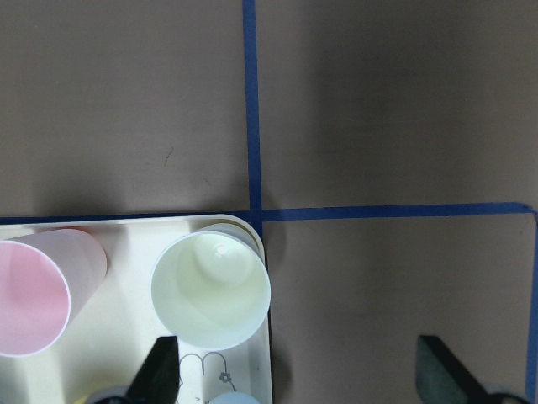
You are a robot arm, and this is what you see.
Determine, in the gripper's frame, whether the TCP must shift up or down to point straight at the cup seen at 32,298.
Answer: Down.
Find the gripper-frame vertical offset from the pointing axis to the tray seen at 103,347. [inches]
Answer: 3.4 in down.
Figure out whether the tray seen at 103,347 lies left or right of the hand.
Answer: Left.
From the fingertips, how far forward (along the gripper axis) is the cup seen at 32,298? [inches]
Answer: ~5.2 in.
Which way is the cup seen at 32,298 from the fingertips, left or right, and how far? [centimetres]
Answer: 19.6 cm to the left.
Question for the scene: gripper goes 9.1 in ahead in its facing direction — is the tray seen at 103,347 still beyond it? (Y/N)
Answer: N.
